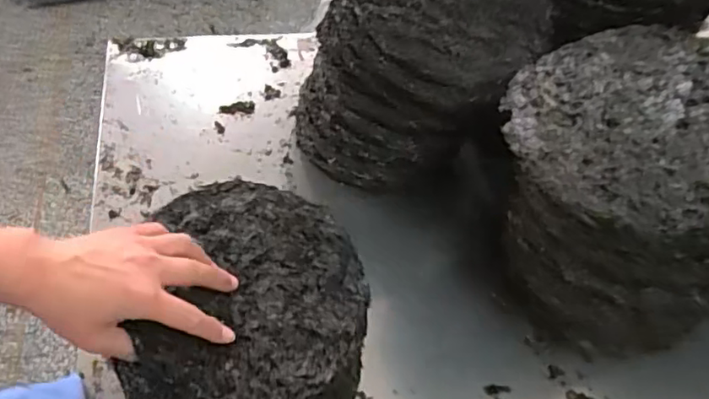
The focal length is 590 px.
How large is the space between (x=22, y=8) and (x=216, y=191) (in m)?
2.016

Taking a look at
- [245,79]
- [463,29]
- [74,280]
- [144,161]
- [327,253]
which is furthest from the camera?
[245,79]

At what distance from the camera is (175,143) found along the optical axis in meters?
0.768

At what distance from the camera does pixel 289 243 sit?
1.674ft

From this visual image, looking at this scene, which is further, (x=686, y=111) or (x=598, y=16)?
(x=598, y=16)

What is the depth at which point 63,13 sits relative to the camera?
2.038 meters

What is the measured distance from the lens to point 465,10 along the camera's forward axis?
575 millimetres

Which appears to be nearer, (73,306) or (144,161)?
(73,306)

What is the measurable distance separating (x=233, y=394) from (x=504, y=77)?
1.187 ft

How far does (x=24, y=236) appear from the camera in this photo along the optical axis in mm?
373

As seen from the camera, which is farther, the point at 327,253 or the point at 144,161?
the point at 144,161

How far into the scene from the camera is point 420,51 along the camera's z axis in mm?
554

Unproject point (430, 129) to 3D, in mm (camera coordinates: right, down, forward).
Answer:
(76, -77, 654)

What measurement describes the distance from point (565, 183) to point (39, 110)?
1.720 meters

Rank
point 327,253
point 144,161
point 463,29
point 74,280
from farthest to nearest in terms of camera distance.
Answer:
1. point 144,161
2. point 463,29
3. point 327,253
4. point 74,280

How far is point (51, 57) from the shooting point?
1.873m

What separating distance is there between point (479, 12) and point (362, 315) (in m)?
0.304

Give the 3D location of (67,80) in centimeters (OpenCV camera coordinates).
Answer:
(-95.5, -39.6, 181.2)

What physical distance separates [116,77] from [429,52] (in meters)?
0.498

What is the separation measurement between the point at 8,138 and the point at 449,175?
4.823ft

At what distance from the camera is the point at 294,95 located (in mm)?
848

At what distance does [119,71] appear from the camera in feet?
2.715

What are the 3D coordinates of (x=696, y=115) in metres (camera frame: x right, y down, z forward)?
(0.246, -0.066, 0.487)
